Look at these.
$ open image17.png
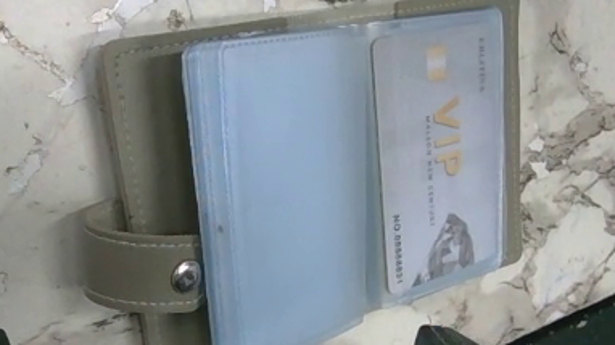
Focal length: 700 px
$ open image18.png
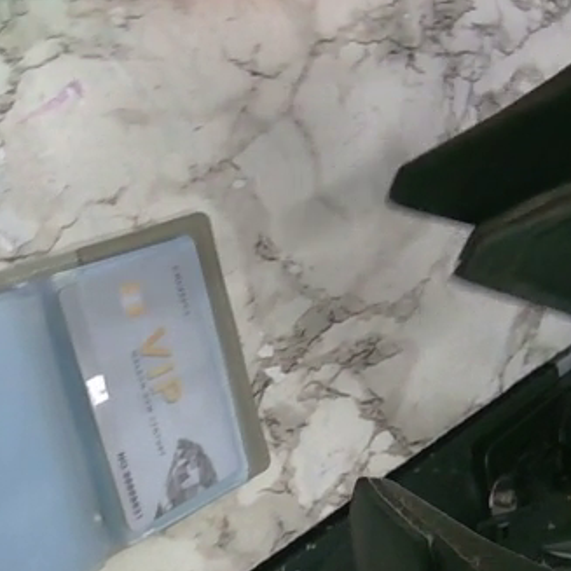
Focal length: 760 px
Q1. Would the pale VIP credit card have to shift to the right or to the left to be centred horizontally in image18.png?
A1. Right.

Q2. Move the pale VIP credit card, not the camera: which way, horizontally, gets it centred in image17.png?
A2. Left.

